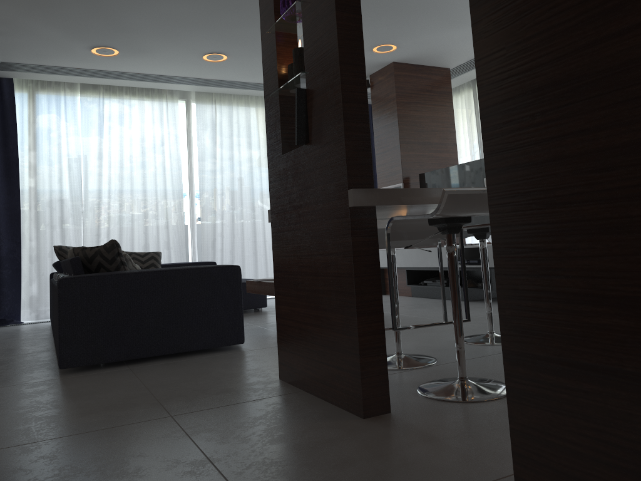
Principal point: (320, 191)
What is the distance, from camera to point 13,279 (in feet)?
18.6

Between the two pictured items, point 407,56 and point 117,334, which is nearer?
point 117,334

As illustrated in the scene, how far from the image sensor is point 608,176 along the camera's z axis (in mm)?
1026

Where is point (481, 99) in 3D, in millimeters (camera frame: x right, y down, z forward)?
(384, -219, 1319)

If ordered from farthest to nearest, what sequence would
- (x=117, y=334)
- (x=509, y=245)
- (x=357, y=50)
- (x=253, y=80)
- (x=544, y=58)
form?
(x=253, y=80) → (x=117, y=334) → (x=357, y=50) → (x=509, y=245) → (x=544, y=58)

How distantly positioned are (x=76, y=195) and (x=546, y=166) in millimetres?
5851

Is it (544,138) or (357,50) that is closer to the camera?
(544,138)

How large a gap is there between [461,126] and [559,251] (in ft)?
21.1

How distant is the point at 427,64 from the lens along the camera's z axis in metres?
6.23

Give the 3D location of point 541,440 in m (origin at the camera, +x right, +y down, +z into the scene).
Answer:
(0.47, 0.53, 1.17)

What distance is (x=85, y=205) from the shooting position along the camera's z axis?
609cm

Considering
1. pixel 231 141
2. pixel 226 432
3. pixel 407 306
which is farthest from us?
pixel 231 141

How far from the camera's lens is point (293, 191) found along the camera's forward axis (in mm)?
2304

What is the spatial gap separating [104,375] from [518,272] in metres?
2.31

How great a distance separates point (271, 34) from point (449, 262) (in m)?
1.27

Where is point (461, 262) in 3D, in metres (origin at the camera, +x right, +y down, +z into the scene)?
(0.61, 0.31, 2.39)

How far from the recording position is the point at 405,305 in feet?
16.6

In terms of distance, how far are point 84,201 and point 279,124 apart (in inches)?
174

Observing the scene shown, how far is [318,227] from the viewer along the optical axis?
2096mm

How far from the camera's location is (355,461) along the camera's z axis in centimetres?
146

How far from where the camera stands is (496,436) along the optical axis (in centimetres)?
159

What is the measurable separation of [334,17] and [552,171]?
110 cm

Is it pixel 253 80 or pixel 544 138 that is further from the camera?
pixel 253 80
